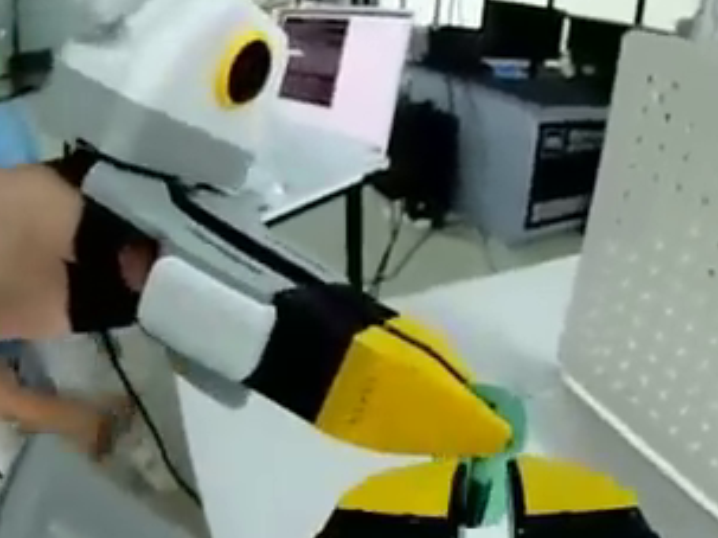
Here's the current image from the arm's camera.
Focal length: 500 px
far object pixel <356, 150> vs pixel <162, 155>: Pixel <356, 150>.
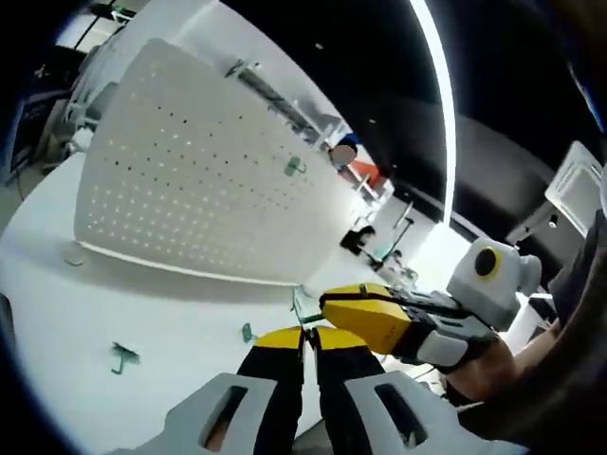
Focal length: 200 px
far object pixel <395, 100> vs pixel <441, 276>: Pixel <441, 276>.
